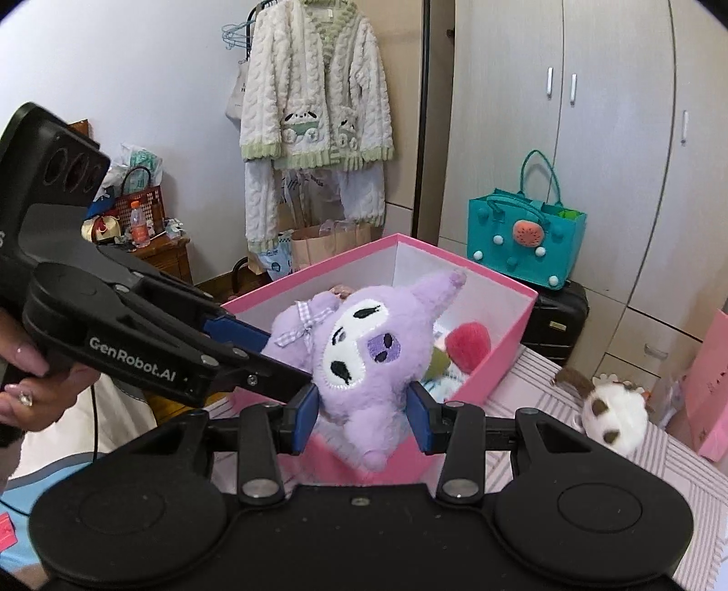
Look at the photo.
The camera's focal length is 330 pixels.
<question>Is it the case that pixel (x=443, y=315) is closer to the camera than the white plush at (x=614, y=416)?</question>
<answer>no</answer>
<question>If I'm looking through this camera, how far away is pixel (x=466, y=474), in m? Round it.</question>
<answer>0.06 metres</answer>
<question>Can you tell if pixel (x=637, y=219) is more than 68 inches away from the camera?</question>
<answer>no</answer>
